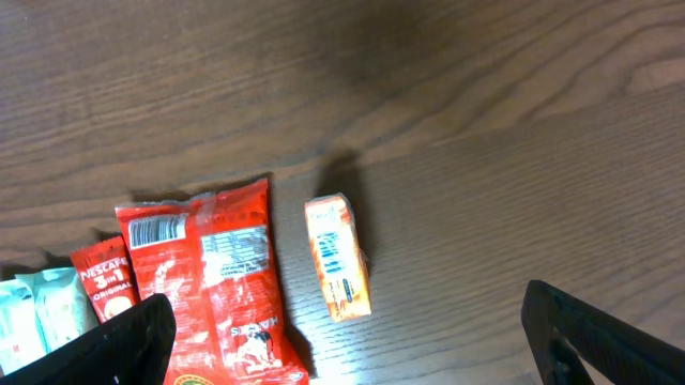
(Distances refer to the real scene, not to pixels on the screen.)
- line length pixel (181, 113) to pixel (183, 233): 9cm.
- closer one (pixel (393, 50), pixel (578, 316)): Pixel (578, 316).
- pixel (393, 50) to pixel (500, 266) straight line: 18cm.
